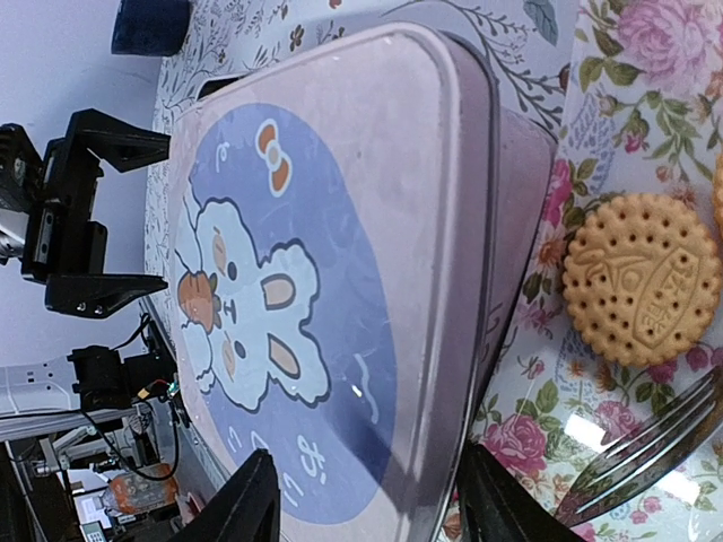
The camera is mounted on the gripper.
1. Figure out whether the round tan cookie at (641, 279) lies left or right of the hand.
Right
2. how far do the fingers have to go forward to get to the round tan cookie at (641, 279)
12 mm
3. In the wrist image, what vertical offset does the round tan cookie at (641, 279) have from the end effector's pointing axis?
Up 49 mm
